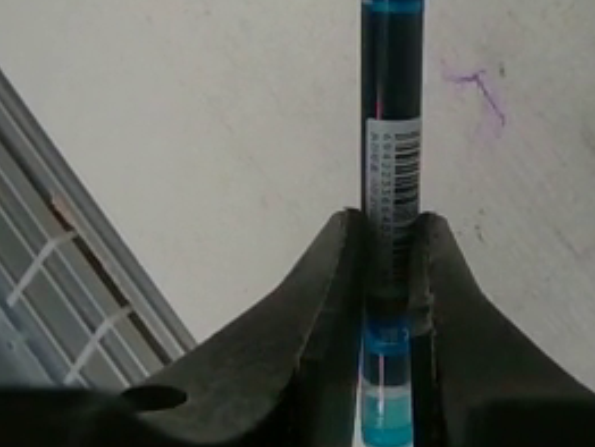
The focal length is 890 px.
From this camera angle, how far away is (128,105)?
0.382 meters

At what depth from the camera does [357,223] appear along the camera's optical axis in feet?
0.459

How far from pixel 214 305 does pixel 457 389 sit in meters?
0.319

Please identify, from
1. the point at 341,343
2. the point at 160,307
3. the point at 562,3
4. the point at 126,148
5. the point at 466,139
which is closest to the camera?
the point at 341,343

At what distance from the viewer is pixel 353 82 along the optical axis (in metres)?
0.305

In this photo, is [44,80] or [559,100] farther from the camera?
[44,80]

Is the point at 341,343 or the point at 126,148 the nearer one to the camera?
the point at 341,343

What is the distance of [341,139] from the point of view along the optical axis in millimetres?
317

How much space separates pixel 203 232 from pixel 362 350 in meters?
0.233

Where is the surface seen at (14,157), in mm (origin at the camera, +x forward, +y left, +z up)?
(452, 135, 33)

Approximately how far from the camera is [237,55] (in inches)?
13.18

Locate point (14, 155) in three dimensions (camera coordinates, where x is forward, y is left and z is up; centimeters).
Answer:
(45.1, 13.4, 3.4)

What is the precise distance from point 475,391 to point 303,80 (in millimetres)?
251

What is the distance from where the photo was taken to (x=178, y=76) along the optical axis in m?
0.358

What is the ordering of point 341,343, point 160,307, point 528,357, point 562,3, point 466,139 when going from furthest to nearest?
point 160,307, point 466,139, point 562,3, point 341,343, point 528,357

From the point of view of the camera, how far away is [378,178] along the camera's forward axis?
0.455 feet

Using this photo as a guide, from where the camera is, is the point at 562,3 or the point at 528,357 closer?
the point at 528,357

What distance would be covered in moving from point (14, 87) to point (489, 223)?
24.5cm

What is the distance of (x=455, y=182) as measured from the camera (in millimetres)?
293

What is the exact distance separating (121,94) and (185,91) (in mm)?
37

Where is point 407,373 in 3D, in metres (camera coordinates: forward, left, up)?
(0.154, -0.019, -0.025)

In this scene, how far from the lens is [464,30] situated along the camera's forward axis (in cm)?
27.1
